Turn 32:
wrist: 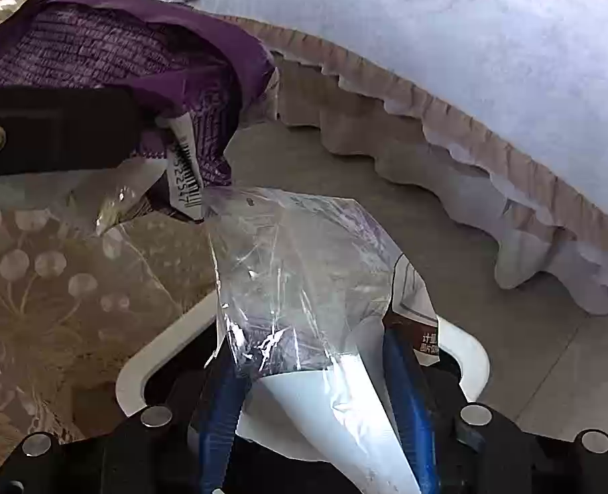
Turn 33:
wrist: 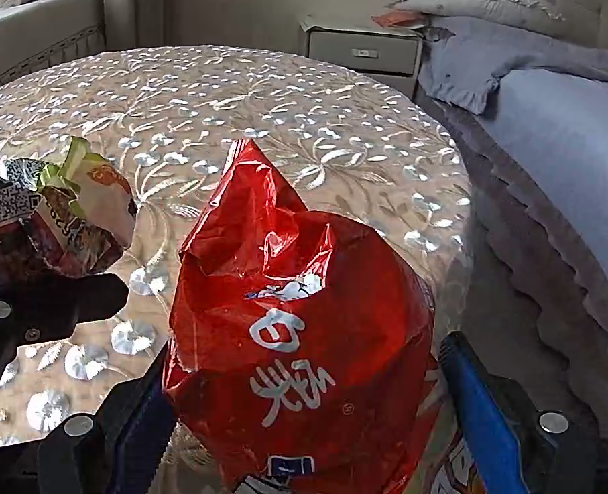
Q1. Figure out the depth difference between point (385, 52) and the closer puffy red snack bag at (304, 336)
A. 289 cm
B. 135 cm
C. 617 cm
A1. B.

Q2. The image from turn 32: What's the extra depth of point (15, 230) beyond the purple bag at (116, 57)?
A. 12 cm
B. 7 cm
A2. A.

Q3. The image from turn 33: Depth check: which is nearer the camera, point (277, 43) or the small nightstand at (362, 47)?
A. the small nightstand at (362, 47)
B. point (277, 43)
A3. A.

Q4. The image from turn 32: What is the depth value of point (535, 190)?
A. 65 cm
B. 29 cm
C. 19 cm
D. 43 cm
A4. D.

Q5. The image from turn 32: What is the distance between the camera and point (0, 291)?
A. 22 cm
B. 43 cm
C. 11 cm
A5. A.

